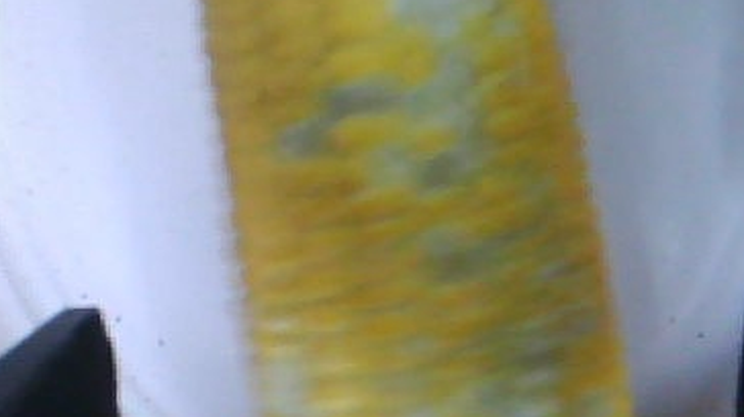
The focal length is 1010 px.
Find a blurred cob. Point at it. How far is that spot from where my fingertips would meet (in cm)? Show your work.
Where the fingertips would meet: pixel (422, 364), depth: about 12.0 cm
Blurred cob: pixel (411, 70), depth: about 10.8 cm
Forward = object depth - fingertip depth = 10.8 - 12.0 = -1.2 cm
Right of the fingertips: about -0.1 cm
Down from the fingertips: about -3.5 cm
Straight-line distance = sqrt(forward^2 + right^2 + down^2) = sqrt((-1.2)^2 + (-0.1)^2 + (-3.5)^2) = 3.7 cm
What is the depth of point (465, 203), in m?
0.108
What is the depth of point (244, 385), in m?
0.180
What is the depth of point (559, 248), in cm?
10.9
